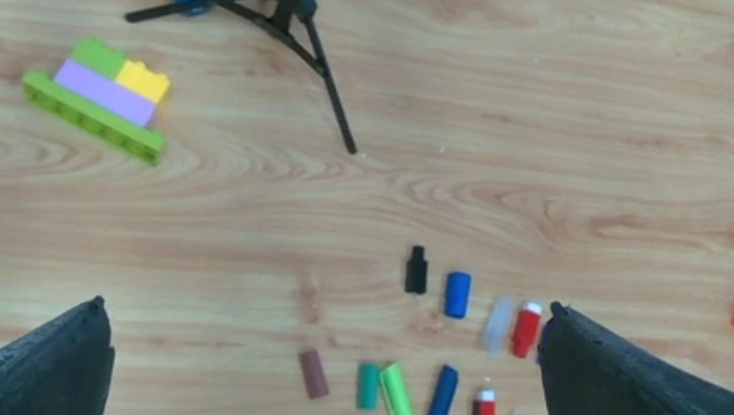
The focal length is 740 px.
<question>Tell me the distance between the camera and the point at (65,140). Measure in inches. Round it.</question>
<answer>19</answer>
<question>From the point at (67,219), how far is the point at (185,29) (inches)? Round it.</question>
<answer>6</answer>
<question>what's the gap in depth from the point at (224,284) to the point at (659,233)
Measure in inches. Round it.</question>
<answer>5</answer>
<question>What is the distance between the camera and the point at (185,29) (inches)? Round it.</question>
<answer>21</answer>
